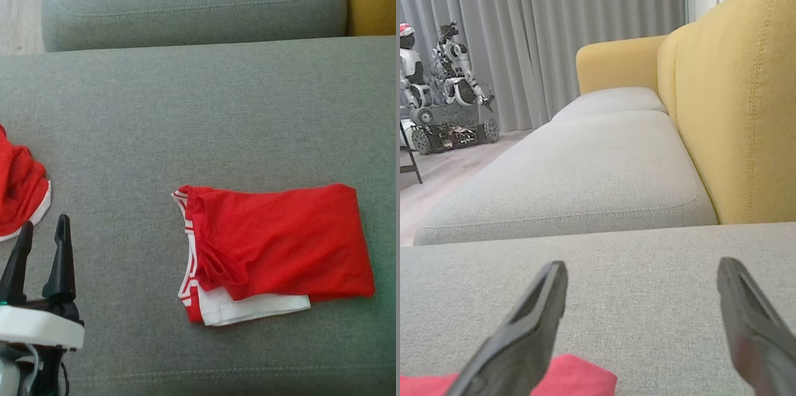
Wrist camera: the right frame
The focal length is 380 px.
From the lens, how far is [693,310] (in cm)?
28.1

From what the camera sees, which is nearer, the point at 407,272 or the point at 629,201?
the point at 407,272

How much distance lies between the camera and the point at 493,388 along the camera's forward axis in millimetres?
68

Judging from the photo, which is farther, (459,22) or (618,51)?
(459,22)

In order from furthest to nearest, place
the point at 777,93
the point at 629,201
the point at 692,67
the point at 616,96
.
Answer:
the point at 616,96 > the point at 692,67 > the point at 629,201 > the point at 777,93

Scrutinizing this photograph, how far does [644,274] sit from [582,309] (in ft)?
0.23

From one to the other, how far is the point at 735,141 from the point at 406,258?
1.585 feet

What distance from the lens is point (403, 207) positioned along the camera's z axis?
6.482ft

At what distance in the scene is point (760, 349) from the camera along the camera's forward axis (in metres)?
0.07

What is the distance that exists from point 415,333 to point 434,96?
3.70 metres

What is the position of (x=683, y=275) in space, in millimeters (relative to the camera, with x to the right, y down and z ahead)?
(78, 70, 333)

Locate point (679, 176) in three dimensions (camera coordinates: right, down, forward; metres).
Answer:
(0.162, -0.042, 0.743)

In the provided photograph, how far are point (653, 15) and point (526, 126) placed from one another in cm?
157.2

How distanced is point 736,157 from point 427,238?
0.55 meters

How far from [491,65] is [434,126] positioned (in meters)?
0.87

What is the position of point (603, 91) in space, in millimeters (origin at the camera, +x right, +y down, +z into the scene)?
(45, -744, 2760)

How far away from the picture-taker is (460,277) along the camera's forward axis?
1.292 ft

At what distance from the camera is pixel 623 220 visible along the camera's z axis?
64.0 centimetres

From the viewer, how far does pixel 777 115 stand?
513 mm

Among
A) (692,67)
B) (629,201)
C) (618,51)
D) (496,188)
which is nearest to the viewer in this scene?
(629,201)

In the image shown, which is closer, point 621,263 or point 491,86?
point 621,263

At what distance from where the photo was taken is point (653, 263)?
1.197ft

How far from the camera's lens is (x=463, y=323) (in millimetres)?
311
